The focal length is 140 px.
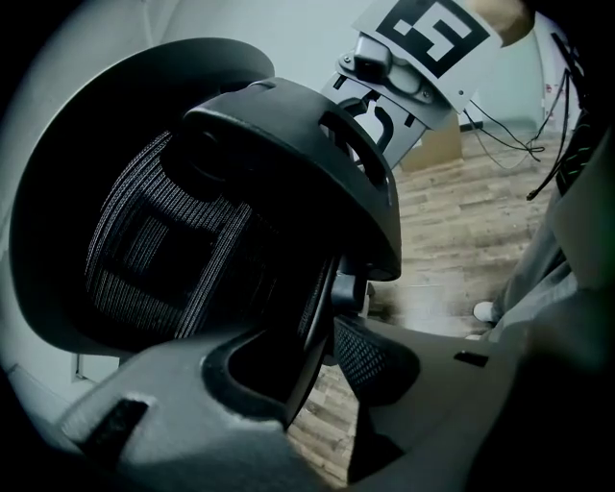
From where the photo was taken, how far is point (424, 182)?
3.954ft

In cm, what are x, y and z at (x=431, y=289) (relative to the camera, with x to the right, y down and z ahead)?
(81.2, 29.2, 77.1)

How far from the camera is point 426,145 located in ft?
3.52

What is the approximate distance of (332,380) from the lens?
0.82 meters

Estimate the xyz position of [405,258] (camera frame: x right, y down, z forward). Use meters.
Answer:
(0.746, 0.102, 0.996)

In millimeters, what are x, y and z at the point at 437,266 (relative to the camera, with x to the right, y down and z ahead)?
(897, 147, 815)

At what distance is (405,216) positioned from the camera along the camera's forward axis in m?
1.17

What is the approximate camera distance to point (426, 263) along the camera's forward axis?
0.88 metres

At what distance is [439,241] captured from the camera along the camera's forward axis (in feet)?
2.90

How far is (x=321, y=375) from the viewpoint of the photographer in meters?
0.88

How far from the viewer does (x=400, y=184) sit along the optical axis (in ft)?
4.55

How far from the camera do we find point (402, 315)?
0.81m
